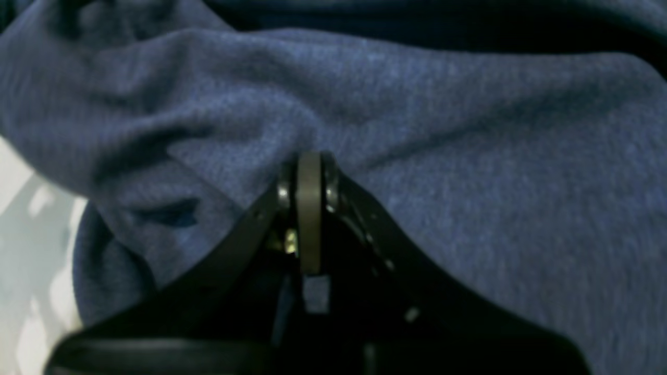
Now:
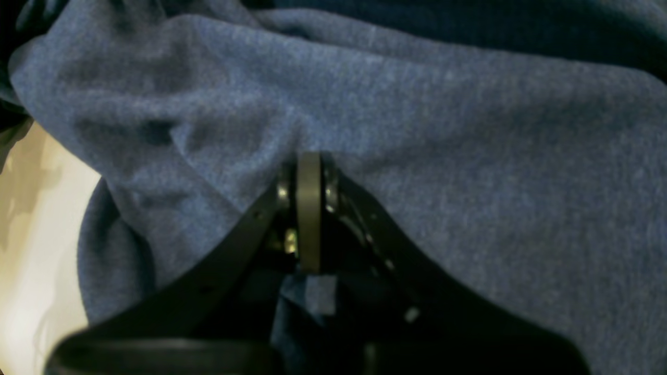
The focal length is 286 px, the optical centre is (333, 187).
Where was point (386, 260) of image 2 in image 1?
on the gripper
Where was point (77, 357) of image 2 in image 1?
on the gripper
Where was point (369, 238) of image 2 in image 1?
on the gripper
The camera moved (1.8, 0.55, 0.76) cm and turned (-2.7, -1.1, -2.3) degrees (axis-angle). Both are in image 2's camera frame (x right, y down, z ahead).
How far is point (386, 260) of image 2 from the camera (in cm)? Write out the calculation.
In image 1: it moves with the camera, so can't triangulate
Depth ≈ 6.7 cm
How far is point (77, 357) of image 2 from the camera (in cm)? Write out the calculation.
In image 1: it moves with the camera, so can't triangulate
Depth ≈ 3.6 cm
